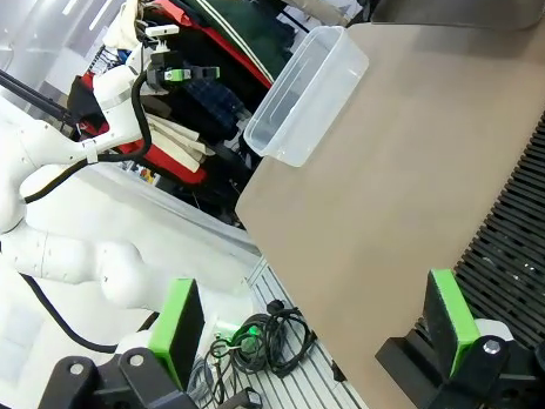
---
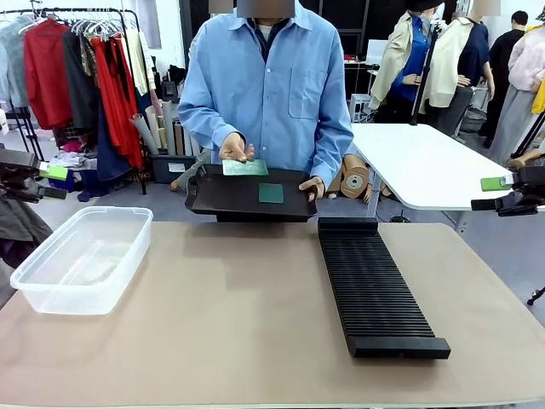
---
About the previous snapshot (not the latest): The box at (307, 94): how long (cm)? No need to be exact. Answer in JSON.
{"value_cm": 30}
